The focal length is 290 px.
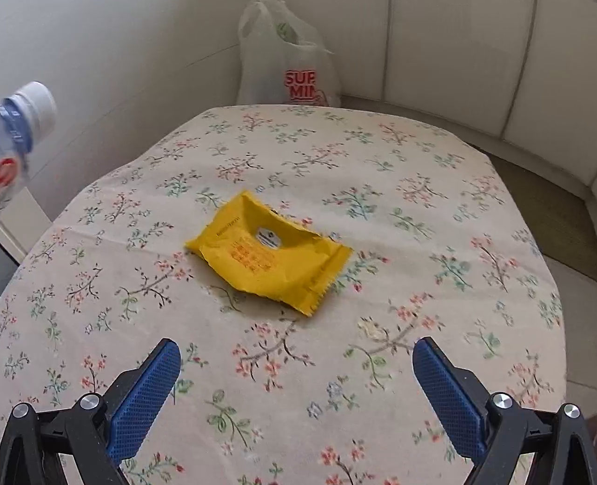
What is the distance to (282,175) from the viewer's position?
0.303m

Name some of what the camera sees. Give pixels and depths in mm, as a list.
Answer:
- white plastic bag (287,65): 657 mm
- yellow snack wrapper (268,254): 228 mm

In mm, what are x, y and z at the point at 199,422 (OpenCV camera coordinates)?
(-66, 117, 153)

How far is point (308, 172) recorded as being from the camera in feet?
0.994

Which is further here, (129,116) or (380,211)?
(129,116)

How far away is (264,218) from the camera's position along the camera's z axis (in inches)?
9.39

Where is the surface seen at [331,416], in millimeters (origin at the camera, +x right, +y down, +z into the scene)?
(21, 108, 155)

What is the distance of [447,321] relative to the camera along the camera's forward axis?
19.0cm

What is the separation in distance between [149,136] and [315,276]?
1.869 ft

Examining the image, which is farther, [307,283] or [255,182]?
[255,182]

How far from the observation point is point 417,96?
752 millimetres

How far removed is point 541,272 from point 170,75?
0.760 meters

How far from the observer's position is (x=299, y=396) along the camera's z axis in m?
0.164

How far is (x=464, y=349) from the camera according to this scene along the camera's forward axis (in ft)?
0.570

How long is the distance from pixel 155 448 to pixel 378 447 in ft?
0.488

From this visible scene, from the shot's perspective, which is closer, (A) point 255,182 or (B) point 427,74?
(A) point 255,182

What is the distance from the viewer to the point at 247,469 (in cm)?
13.4

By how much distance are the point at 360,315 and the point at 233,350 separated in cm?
9.4
